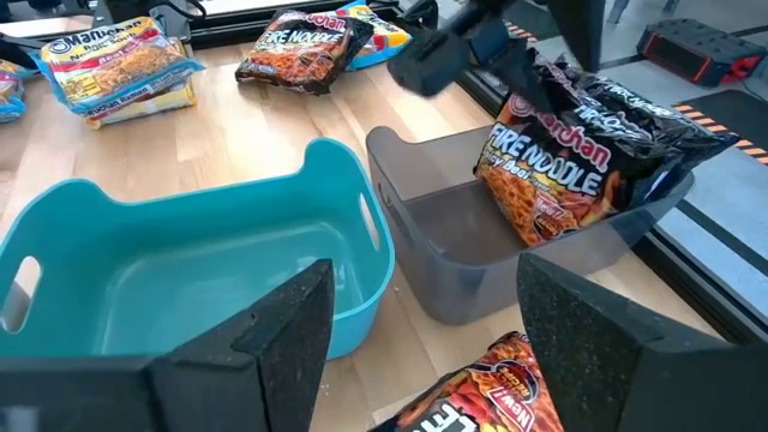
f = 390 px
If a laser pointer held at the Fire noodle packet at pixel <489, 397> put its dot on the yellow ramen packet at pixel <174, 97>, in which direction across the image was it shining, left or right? Left.
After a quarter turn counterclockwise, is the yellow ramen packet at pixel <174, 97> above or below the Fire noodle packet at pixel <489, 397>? Below.
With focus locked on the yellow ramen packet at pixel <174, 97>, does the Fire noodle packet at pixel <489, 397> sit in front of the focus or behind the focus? In front of the focus.
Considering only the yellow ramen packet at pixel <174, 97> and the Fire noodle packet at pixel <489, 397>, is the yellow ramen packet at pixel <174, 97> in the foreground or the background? The background.
